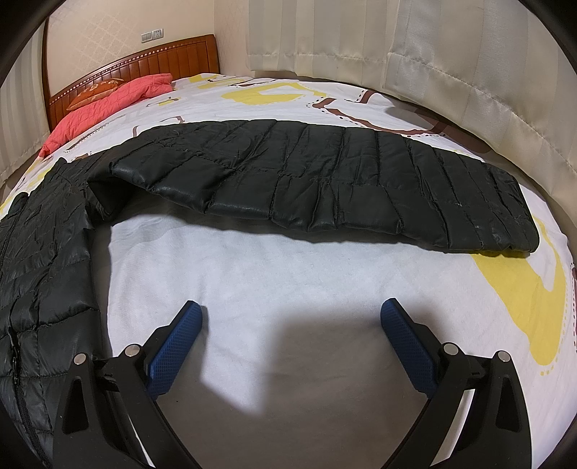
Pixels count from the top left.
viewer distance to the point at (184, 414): 0.06m
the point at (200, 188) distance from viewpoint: 0.12m
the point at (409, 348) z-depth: 0.07m
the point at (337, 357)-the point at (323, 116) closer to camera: the point at (337, 357)
